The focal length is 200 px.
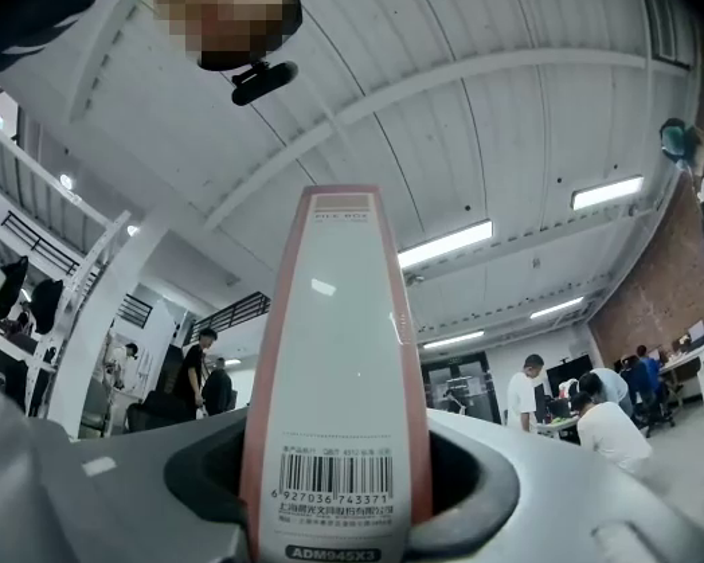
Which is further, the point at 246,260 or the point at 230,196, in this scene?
the point at 246,260

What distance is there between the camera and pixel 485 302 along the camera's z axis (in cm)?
341.3

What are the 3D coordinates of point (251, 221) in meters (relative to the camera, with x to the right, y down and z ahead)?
(-1.076, -0.679, 2.050)

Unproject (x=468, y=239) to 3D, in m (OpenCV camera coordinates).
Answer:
(1.076, -0.402, 1.772)

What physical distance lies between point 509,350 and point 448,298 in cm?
289.9

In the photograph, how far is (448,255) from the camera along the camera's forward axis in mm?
2559

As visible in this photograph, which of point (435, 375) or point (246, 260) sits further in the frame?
point (435, 375)

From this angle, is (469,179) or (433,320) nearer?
(469,179)

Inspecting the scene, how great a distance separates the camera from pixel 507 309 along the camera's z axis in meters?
3.59

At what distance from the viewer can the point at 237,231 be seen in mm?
2135

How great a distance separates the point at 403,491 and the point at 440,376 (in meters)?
5.80

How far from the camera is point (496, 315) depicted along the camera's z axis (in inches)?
143.98

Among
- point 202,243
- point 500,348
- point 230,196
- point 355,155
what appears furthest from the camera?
point 500,348

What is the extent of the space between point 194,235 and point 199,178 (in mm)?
599

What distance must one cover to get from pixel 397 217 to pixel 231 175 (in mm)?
1682

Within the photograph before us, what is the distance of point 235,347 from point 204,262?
2422mm

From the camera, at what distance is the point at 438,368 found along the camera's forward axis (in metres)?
4.93

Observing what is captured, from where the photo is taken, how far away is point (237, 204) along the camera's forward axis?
167.0cm

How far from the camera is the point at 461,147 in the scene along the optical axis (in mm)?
1549

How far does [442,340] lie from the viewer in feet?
11.77

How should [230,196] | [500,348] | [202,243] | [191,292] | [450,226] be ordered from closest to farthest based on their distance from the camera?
[230,196]
[202,243]
[450,226]
[500,348]
[191,292]

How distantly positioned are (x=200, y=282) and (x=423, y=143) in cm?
628.5

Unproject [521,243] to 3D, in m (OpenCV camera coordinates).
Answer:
(2.153, -0.525, 2.205)
